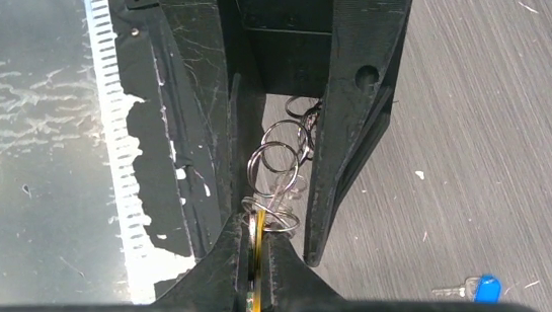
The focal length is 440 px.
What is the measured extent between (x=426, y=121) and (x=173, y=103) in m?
0.28

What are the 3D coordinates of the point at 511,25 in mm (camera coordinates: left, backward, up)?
(-269, -508, 148)

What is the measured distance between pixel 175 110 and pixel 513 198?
0.37 meters

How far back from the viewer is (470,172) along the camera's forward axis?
466 mm

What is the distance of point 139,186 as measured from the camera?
0.46m

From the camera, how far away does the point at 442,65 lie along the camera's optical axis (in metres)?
0.50

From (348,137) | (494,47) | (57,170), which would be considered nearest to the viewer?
(348,137)

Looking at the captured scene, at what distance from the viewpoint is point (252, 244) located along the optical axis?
0.12 metres

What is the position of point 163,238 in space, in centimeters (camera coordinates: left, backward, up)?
(11.7, -45.0, -8.6)

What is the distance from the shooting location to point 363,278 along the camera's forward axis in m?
0.44

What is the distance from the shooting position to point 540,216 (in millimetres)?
453

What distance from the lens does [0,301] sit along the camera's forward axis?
437 millimetres

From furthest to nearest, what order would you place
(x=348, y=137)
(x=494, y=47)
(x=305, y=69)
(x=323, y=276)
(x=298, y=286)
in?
(x=494, y=47) → (x=323, y=276) → (x=305, y=69) → (x=348, y=137) → (x=298, y=286)

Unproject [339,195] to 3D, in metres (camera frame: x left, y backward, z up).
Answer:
(-0.026, -0.182, -0.016)

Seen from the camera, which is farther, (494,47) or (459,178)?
(494,47)

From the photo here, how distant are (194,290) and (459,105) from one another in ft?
1.52

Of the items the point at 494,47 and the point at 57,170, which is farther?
the point at 494,47

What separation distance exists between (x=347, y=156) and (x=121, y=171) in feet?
1.20

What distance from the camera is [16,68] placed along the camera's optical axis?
1.638ft

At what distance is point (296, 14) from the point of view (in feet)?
0.51

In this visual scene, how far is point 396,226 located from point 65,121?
37.7 cm

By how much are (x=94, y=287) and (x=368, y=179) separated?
0.30 meters

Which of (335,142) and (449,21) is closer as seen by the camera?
(335,142)
